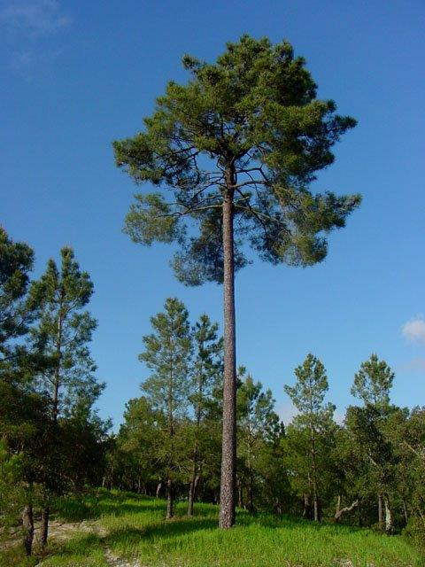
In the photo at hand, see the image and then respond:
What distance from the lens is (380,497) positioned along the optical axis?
27.3m

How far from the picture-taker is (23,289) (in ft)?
48.3

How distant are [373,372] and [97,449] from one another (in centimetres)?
2027

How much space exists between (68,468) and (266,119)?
10.6 m

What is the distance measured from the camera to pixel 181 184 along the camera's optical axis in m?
15.9

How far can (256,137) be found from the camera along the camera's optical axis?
42.9 ft

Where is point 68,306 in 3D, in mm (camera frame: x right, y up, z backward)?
(-5130, -837, -17891)

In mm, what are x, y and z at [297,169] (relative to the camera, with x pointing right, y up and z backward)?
(2258, 3038, -13398)

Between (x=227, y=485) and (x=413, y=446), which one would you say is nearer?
(x=227, y=485)

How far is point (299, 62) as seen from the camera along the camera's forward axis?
14070 mm

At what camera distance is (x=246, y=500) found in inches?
1981

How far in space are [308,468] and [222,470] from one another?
17.6 metres

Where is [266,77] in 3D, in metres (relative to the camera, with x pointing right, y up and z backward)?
(1.48, 5.60, -13.64)

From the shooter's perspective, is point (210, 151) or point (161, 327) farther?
point (161, 327)

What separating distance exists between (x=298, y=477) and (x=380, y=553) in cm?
2033

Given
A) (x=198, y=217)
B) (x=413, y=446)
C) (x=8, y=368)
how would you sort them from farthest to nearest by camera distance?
(x=413, y=446), (x=198, y=217), (x=8, y=368)

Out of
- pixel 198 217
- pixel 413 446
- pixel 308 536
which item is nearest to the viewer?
pixel 308 536

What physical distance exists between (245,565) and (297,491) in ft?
92.5

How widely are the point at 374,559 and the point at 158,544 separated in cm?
461

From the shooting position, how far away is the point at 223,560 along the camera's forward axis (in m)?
9.18

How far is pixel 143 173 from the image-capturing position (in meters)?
15.0

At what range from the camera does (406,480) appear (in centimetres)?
2342

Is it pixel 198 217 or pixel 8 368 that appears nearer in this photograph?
pixel 8 368
